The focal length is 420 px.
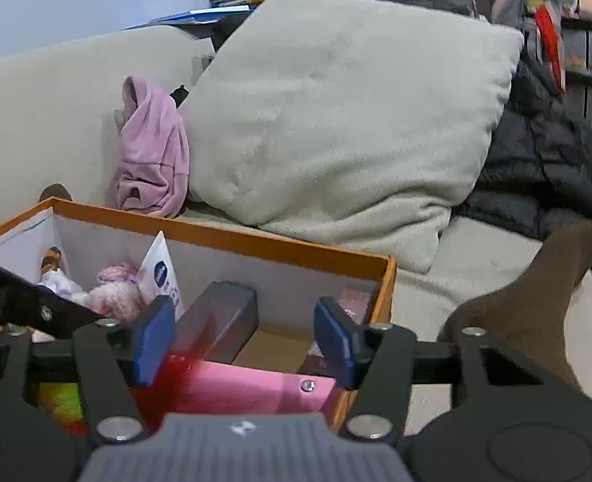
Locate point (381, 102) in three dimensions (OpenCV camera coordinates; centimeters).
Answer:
(10.4, -16.2, 48.0)

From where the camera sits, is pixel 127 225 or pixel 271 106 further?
pixel 271 106

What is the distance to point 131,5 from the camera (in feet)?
2.76

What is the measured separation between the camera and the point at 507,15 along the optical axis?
1.20 metres

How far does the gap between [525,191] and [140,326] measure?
0.53 meters

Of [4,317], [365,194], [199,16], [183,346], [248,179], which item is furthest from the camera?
[199,16]

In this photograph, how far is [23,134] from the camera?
0.45 m

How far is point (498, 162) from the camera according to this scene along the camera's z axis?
516 mm

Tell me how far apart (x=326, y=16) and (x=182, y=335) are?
525mm

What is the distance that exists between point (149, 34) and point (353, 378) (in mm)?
792

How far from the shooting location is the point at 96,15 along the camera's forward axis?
0.76 meters

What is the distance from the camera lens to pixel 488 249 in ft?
1.47

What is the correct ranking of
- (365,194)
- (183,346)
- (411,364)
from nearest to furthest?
(411,364), (183,346), (365,194)

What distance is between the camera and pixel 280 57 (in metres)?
0.56

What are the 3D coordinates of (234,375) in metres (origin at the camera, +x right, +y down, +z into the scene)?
(-0.031, 0.072, 0.217)

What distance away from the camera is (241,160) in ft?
1.68

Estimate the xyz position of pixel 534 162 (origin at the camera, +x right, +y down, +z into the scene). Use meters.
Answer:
(0.324, -0.096, 0.498)

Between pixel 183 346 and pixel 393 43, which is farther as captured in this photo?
pixel 393 43

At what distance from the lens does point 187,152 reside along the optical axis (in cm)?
54.1

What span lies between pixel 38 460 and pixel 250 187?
46.7 centimetres

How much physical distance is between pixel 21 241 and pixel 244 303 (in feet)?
0.67

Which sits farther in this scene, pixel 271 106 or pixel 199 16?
pixel 199 16

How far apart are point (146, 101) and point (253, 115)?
0.15 m
